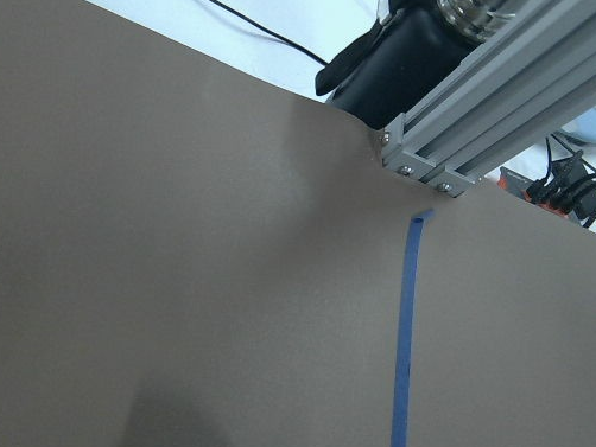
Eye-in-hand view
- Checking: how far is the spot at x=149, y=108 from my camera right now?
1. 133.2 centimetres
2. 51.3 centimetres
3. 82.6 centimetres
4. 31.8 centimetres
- 4
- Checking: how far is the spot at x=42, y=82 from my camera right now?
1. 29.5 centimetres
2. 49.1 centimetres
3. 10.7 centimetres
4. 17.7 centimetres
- 1
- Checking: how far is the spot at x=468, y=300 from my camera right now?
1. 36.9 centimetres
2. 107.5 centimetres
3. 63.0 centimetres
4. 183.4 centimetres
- 1
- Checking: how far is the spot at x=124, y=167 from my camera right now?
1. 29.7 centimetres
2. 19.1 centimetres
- 1
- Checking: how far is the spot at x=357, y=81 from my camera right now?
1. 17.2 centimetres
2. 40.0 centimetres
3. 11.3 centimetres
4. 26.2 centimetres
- 2
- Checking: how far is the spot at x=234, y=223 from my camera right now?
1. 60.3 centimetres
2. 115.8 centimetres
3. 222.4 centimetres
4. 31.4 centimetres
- 4
